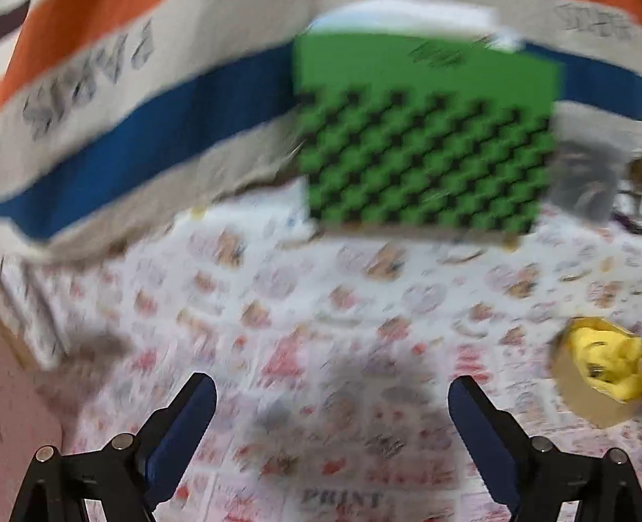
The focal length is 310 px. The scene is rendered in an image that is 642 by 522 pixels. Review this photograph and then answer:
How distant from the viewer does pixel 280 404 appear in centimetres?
24.1

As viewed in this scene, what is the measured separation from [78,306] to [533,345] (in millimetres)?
563

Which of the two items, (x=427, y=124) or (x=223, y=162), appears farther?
(x=223, y=162)

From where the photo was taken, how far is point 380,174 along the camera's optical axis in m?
0.193

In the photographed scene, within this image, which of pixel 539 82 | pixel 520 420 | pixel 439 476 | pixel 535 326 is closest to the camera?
pixel 539 82

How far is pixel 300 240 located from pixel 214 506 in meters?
0.212

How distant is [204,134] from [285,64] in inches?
3.40

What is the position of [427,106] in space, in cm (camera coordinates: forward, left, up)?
(16.6, -6.4, 9.6)

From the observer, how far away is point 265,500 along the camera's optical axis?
15.8cm

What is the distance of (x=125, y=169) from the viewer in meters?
0.207

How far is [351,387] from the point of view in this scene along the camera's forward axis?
0.250 m

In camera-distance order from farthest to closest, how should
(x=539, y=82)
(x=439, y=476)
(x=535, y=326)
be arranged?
(x=535, y=326) → (x=439, y=476) → (x=539, y=82)

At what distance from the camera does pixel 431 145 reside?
0.179m

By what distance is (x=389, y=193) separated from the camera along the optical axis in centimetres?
19.9

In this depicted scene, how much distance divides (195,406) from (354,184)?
161 mm

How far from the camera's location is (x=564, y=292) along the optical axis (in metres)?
0.239

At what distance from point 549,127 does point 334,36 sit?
151 millimetres

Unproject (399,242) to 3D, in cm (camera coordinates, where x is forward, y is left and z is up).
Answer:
(24.0, -6.1, 1.5)

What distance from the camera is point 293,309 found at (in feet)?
0.934

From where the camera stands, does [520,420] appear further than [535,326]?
No

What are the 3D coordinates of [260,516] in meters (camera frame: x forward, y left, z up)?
(0.147, 0.041, -0.162)

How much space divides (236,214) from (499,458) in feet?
0.784

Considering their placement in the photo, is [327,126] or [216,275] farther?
[216,275]
